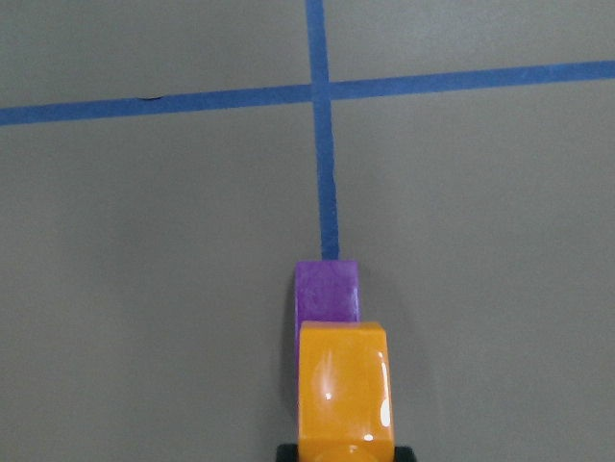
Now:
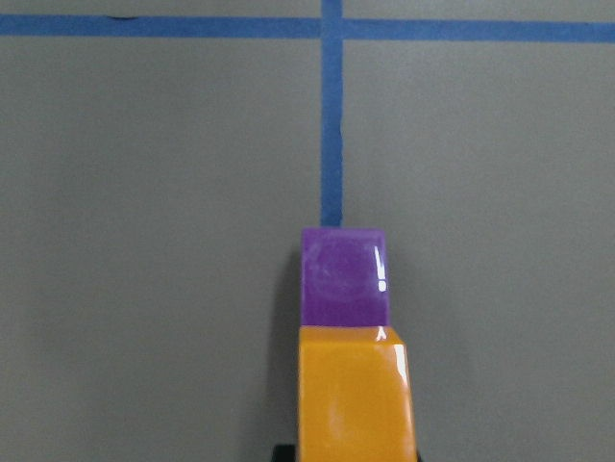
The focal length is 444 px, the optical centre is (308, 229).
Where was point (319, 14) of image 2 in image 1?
[309, 81]
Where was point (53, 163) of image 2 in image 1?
[107, 221]
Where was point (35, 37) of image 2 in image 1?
[82, 119]
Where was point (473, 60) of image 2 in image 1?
[442, 108]
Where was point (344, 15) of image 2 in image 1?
[330, 80]
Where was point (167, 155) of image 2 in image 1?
[195, 208]
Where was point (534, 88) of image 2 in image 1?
[497, 127]
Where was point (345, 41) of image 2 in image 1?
[332, 102]
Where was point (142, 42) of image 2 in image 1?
[167, 117]
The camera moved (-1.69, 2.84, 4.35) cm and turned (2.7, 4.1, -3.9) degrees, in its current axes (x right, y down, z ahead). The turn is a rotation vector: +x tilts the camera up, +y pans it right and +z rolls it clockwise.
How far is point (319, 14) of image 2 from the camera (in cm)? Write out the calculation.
In image 1: (309, 81)
Lens distortion: small
Without the rotation = (309, 81) rotated by (-2.7, -4.1, 3.9) degrees = (287, 103)
Shift in y = 103 - 14 = 89 px
Pixels from centre = 103 - 229 = -126 px
Depth = (focal length · move down - pixels from centre · move ahead) / shift = (444 · 2.84 - (-126) · 4.35) / 89 = (1260.96 - (-548.1)) / 89 = 1809.06 / 89 = 20.3 cm
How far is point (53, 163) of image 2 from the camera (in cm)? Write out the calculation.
In image 1: (107, 221)
Lens distortion: small
Without the rotation = (107, 221) rotated by (-2.7, -4.1, 3.9) degrees = (68, 227)
Shift in y = 227 - 163 = 64 px
Pixels from centre = 227 - 229 = -2 px
Depth = (focal length · move down - pixels from centre · move ahead) / shift = (444 · 2.84 - (-2) · 4.35) / 64 = (1260.96 - (-8.7)) / 64 = 1269.66 / 64 = 19.8 cm
